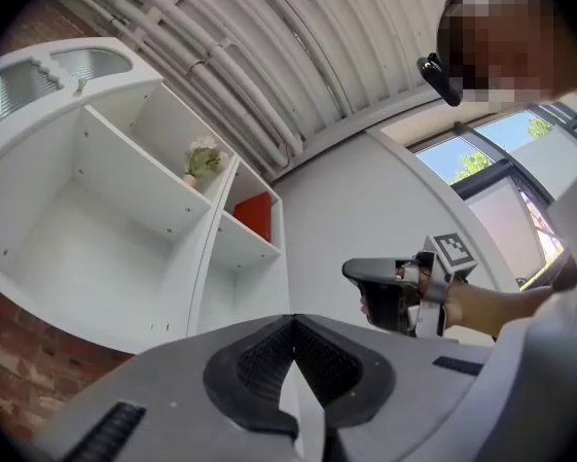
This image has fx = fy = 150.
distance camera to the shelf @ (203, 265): 283 millimeters
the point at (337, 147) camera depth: 1386 millimeters
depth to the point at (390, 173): 887 millimeters
